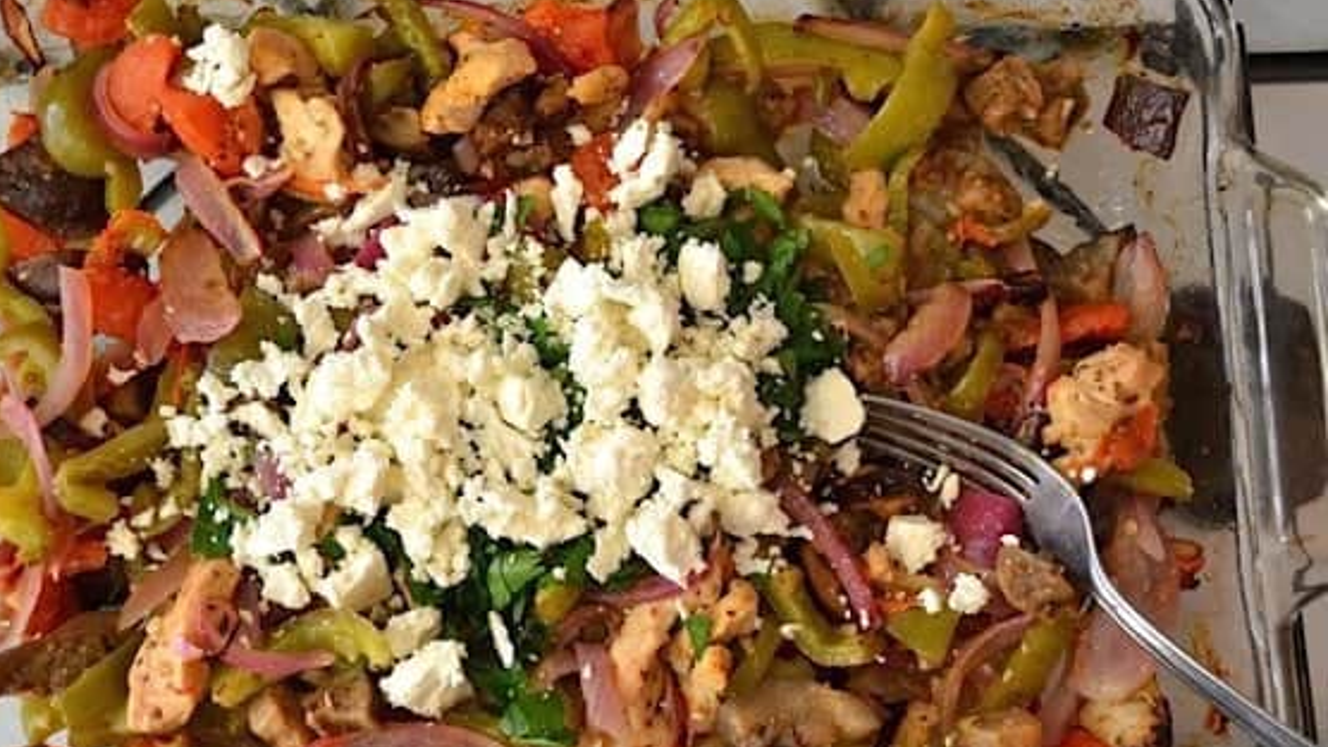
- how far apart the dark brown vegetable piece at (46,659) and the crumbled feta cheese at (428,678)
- 10.1 centimeters
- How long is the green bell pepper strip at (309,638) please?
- 4.5 centimeters
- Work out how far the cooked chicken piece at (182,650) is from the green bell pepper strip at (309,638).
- 3.2 centimeters
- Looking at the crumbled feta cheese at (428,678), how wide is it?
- 1.6 centimeters
